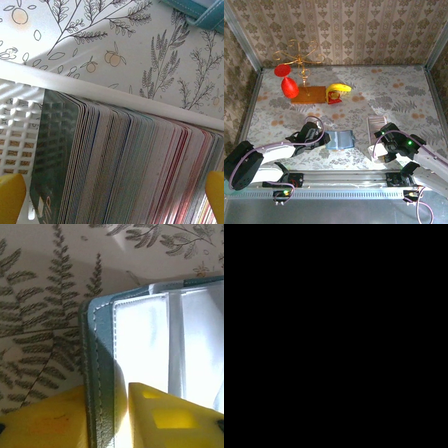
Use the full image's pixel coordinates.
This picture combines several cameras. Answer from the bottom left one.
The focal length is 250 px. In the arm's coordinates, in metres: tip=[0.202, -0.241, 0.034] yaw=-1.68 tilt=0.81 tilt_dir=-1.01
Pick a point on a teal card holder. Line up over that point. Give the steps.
Teal card holder: at (153, 337)
Spot straight below the gripper: (110, 395)
Gap right in the picture: about 0.038 m
Gap up in the picture: about 0.018 m
Picture right, in the arm's axes = (cos(yaw), sin(yaw)) = (cos(-1.68), sin(-1.68)) = (-0.109, -0.994)
Picture up, in the arm's axes = (-sin(yaw), cos(yaw)) = (0.994, -0.109)
Move = gap right * picture right + gap up * picture up = 0.038 * (-0.109, -0.994) + 0.018 * (0.994, -0.109) = (0.014, -0.040) m
Target = tip + move = (0.202, -0.241) + (0.014, -0.040) = (0.216, -0.281) m
Length of the move = sqrt(0.014^2 + (-0.040)^2) = 0.042 m
Lined up already (within 0.02 m)? 0.042 >= 0.02, so no
